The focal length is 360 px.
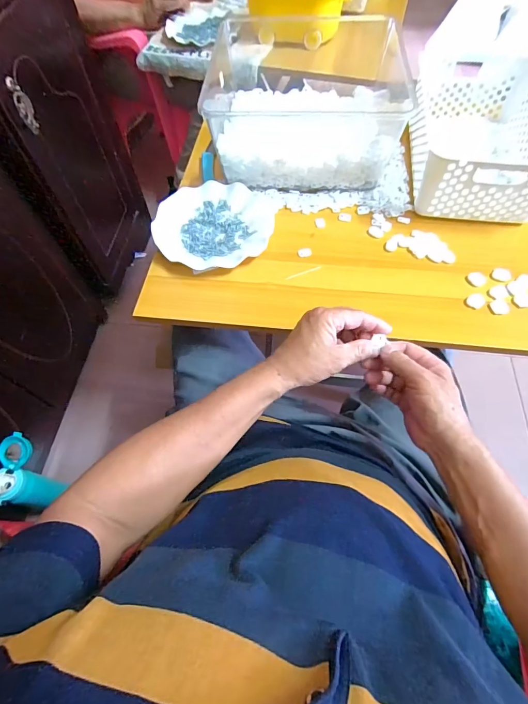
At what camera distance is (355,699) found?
0.576 feet

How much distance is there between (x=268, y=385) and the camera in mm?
380

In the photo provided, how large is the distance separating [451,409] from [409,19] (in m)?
2.290

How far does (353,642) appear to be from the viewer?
0.676 feet

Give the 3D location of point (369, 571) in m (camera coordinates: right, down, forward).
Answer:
(0.076, 0.157, 0.261)

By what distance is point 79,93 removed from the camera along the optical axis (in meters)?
0.821

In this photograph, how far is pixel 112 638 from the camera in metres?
0.181

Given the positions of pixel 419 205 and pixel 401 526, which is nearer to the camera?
pixel 401 526

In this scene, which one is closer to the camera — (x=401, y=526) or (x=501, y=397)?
(x=401, y=526)

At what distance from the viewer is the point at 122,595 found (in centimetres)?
21.0

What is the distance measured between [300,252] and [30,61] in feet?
2.098

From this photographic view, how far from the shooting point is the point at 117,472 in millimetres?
333

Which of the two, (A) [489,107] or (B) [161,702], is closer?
(B) [161,702]

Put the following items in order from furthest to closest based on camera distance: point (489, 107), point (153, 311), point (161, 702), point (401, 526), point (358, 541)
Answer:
point (489, 107) > point (153, 311) > point (401, 526) > point (358, 541) > point (161, 702)

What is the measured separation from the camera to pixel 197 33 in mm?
885

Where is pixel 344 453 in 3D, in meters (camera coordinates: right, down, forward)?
(0.096, 0.119, 0.430)

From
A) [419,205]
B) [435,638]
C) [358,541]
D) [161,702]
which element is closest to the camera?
[161,702]

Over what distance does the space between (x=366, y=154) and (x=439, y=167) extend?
0.346 feet

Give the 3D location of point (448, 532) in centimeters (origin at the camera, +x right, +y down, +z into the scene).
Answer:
(19.9, 19.5, 39.4)

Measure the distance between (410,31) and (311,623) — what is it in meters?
2.507

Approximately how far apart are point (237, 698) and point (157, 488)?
205mm

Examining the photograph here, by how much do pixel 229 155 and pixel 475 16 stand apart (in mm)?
1887

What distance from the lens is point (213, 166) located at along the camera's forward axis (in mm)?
661
